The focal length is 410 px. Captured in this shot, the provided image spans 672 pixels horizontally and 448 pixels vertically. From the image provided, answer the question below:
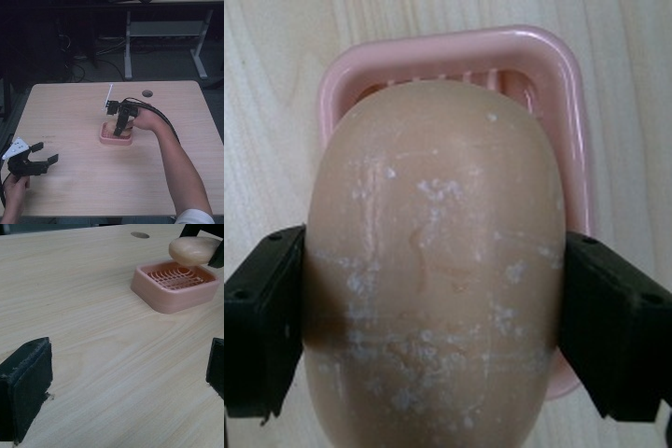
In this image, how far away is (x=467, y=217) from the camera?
66 millimetres

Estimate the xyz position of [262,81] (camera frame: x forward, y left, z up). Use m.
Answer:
(0.151, 0.073, 0.057)

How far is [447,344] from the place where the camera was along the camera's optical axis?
0.218 ft

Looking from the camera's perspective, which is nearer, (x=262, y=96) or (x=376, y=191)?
(x=376, y=191)

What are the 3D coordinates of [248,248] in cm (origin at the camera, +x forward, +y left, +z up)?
(15.5, 8.1, -1.0)

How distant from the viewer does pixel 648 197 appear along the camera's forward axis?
0.172 metres

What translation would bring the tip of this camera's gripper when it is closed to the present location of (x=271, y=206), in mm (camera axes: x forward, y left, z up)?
(43, 62, 16)

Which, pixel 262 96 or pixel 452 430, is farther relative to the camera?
pixel 262 96

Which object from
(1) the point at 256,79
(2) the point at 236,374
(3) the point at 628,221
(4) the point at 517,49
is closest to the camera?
(2) the point at 236,374

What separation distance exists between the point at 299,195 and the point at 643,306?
12.7cm

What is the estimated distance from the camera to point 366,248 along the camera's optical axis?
67 mm

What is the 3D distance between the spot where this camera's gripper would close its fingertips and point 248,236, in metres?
0.084

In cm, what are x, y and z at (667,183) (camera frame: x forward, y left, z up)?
(17.2, -8.4, 1.6)

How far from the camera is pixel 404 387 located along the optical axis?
6.7 centimetres

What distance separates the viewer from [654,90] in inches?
6.64

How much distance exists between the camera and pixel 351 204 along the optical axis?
0.068 meters

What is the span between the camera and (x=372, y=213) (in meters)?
0.067

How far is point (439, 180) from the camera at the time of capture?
0.066m

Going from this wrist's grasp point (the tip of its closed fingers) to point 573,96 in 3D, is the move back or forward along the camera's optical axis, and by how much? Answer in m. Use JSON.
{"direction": "forward", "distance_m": 0.019}

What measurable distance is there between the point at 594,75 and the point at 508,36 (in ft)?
0.174

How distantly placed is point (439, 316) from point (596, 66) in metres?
0.137

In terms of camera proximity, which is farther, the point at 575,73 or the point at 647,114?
the point at 647,114

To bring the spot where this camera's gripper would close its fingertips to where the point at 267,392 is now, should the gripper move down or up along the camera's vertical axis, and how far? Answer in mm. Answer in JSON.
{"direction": "down", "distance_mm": 19}

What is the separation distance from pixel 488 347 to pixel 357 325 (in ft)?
0.072

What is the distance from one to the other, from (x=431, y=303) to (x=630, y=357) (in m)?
0.034

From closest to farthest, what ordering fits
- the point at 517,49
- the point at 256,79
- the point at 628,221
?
the point at 517,49, the point at 256,79, the point at 628,221
